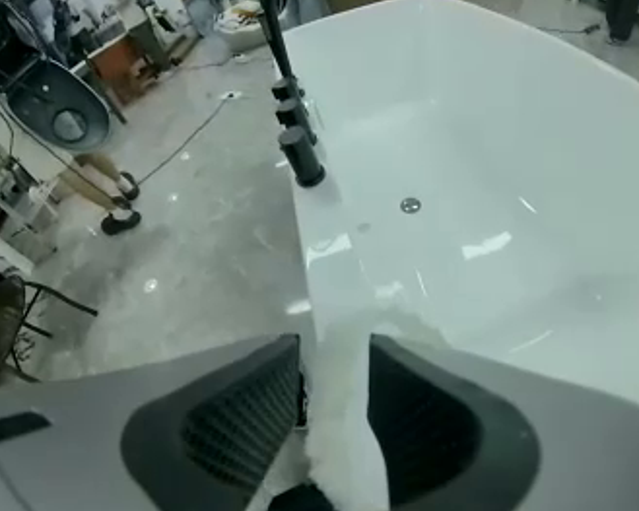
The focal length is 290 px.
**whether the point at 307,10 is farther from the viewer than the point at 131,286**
yes

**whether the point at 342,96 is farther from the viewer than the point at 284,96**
yes

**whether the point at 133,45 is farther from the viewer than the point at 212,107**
yes

